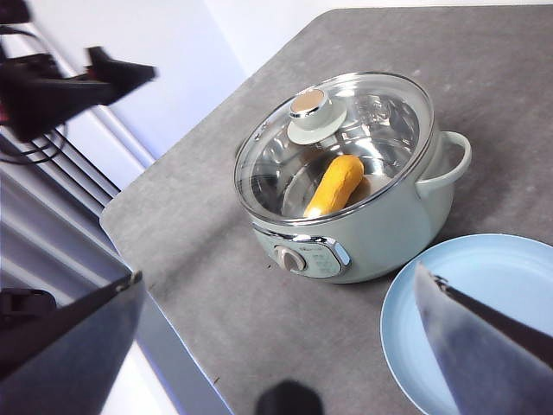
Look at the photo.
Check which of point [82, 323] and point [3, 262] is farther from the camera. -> Point [3, 262].
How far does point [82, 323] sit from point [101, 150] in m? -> 1.522 m.
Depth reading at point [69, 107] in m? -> 0.342 m.
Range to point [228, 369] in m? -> 0.468 m.
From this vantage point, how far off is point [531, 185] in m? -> 0.446 m.
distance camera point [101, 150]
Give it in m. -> 1.440 m.
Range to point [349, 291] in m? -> 0.463 m.
